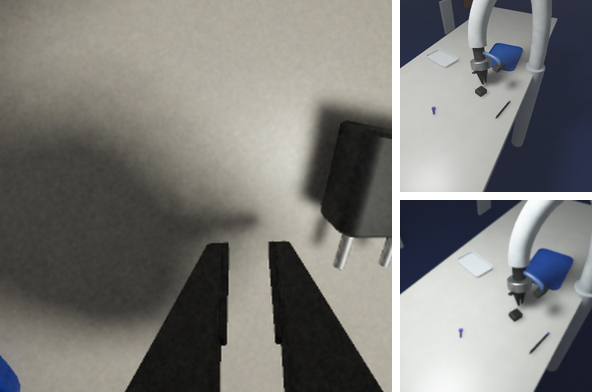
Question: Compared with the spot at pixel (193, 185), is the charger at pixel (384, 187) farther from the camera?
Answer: No.

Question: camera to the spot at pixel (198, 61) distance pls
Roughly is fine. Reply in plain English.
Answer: About 84 millimetres from the camera.

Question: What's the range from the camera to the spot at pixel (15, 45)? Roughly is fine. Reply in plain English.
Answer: 79 millimetres, roughly.

